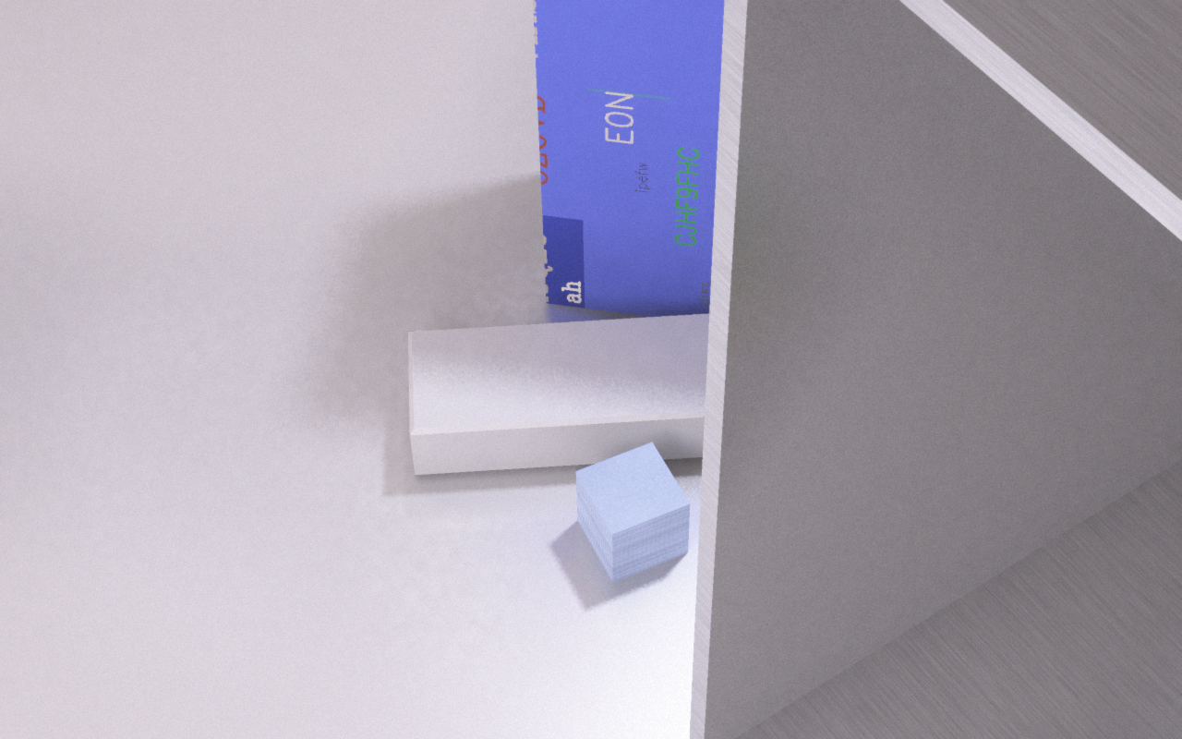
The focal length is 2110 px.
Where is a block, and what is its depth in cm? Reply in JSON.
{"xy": [633, 512], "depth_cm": 60.7}
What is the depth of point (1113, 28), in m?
0.31
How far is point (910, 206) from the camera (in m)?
0.45
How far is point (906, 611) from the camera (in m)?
0.59
